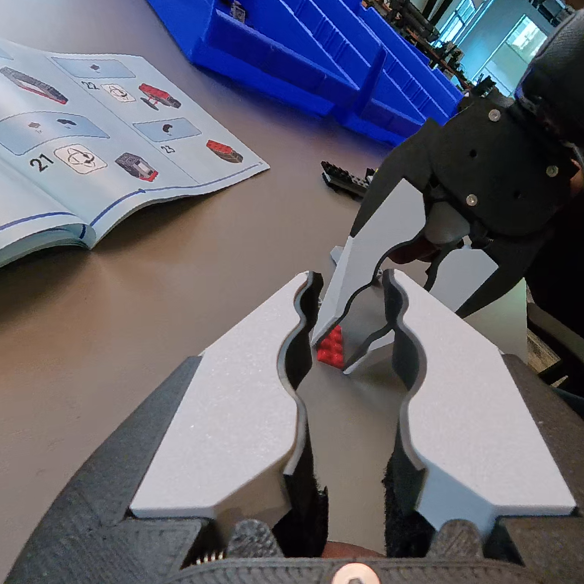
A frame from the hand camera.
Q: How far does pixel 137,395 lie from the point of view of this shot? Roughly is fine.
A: Its depth is about 16cm.
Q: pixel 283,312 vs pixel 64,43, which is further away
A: Pixel 64,43 is further.
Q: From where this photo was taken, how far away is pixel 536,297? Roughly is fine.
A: Roughly 34cm from the viewpoint.
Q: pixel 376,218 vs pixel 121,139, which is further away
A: Pixel 121,139 is further.
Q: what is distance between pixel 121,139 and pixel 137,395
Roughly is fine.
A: Somewhere around 16cm.
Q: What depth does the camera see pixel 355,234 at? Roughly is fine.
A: It's roughly 21cm from the lens.
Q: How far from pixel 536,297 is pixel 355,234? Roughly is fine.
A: 23cm
